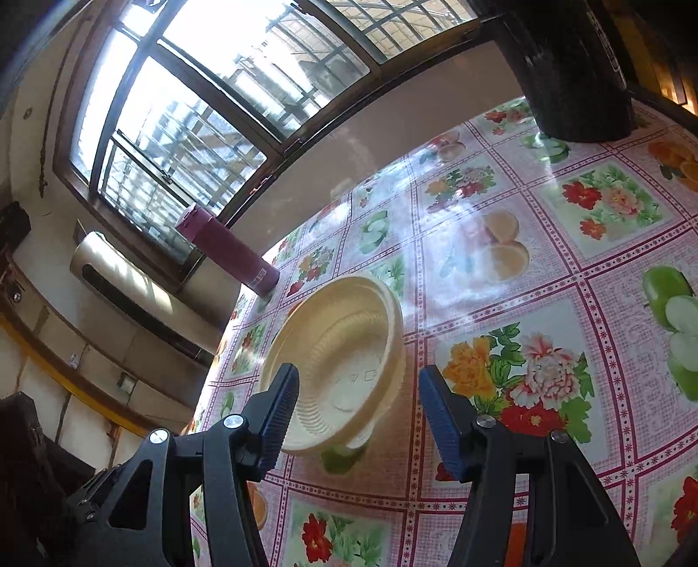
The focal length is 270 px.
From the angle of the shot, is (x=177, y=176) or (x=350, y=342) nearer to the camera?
(x=350, y=342)

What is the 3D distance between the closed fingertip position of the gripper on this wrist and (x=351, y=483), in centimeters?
9.7

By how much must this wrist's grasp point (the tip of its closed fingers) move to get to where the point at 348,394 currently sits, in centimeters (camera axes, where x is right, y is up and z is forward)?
(-0.7, -4.0, 8.1)

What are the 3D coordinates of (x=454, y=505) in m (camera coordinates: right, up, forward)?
(0.054, -0.112, 0.108)

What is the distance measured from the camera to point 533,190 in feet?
0.645

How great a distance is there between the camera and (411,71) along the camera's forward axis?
2.359 ft

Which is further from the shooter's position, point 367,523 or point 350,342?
point 350,342

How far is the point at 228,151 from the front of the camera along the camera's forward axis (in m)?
1.147

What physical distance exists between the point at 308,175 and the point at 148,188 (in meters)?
1.190

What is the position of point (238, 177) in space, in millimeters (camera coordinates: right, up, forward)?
(-649, 677, 1269)

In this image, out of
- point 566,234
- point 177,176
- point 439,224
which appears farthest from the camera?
point 177,176

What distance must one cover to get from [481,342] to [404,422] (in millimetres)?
73

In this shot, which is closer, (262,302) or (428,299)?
(428,299)

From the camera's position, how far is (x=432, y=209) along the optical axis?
285 millimetres

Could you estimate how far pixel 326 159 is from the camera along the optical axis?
1.046 metres

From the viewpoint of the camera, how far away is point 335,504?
0.152 meters

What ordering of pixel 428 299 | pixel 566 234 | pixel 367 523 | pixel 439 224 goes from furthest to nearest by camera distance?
pixel 439 224, pixel 428 299, pixel 566 234, pixel 367 523

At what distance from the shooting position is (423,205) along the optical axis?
30.3cm

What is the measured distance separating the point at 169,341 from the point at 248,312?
158.1 cm

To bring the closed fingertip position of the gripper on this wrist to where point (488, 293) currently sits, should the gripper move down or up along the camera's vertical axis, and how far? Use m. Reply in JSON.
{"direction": "up", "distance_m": 0.041}

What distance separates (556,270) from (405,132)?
100.5 centimetres

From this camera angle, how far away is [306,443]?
0.142 meters

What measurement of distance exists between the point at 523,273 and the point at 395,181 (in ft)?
0.957

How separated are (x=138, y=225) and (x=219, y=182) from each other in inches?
36.35

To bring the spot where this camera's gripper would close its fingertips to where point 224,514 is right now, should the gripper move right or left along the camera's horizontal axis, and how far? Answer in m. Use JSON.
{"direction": "left", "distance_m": 0.031}

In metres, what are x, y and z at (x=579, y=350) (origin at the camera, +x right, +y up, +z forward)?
(0.125, -0.028, 0.110)

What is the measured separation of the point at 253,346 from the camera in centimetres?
40.1
